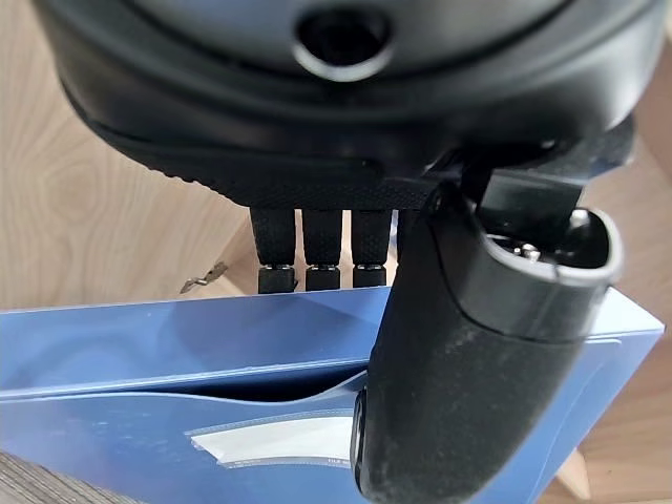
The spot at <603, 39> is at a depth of 1.6 in.
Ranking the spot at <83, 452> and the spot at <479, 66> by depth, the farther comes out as the spot at <83, 452>.
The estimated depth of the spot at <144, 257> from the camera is 16.2 in.
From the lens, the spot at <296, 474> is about 4.9 in away.
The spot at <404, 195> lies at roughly 3.8 in from the camera.
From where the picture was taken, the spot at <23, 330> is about 4.3 in away.
